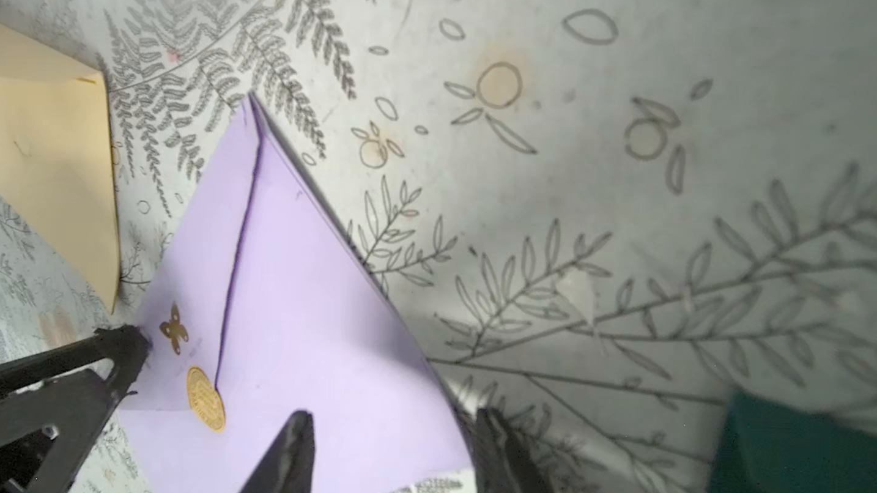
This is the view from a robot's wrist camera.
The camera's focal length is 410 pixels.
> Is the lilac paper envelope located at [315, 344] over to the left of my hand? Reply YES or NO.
YES
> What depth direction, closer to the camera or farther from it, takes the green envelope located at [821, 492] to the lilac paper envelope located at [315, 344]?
farther
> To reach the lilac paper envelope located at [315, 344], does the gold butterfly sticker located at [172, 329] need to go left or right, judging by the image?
right
